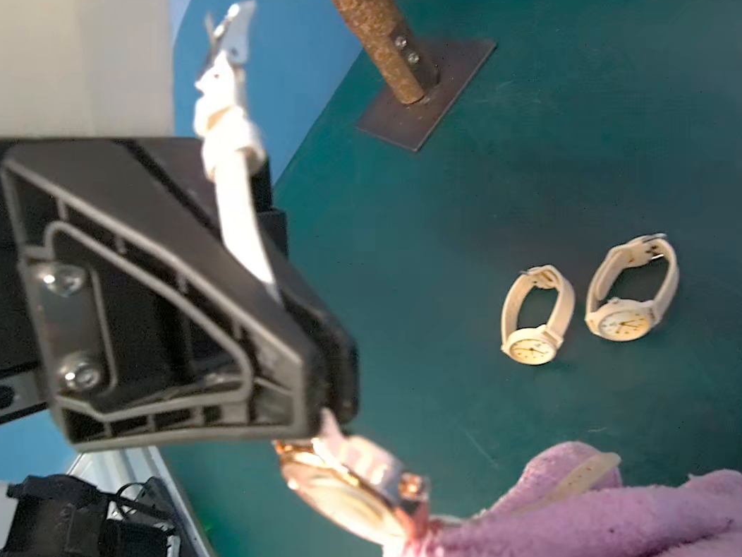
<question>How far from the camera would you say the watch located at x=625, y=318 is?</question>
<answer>29.4 cm</answer>
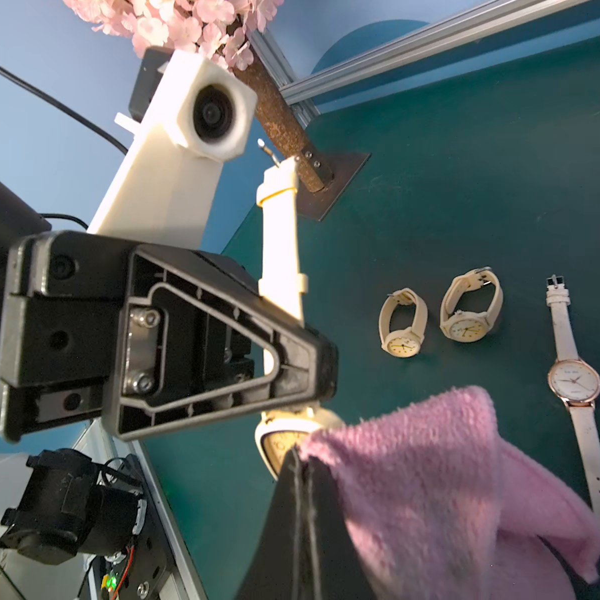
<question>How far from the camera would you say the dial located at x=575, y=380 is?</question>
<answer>24.3 cm</answer>
